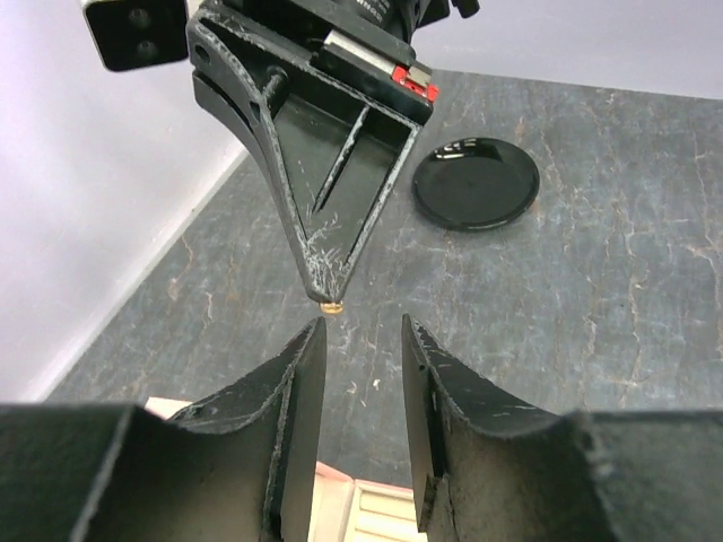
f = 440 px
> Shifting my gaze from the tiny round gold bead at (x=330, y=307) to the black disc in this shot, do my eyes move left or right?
right
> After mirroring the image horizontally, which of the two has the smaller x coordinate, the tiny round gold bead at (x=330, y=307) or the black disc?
the black disc
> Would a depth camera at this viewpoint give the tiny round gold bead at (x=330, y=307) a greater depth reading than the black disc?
no
